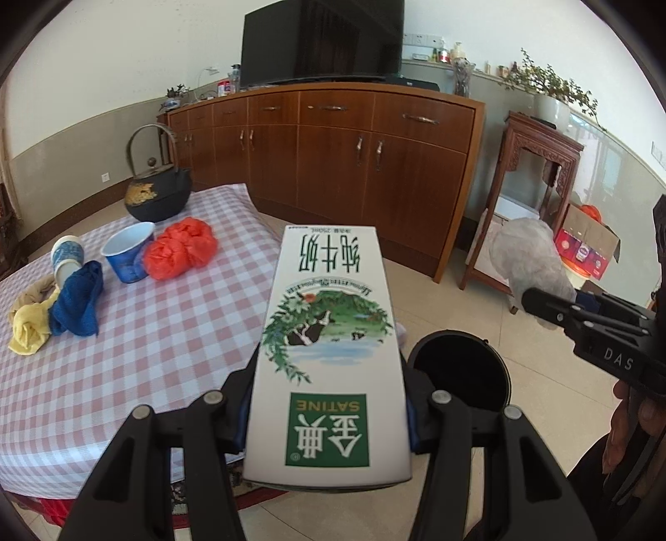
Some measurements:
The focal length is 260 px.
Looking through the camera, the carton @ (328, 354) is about 0.088 metres away.
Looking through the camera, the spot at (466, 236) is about 1.245 metres away.
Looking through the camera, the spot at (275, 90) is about 0.968 metres away.
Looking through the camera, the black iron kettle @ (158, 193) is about 0.355 metres away.
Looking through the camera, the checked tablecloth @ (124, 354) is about 0.183 metres away.
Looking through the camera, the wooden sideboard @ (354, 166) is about 0.994 metres away.
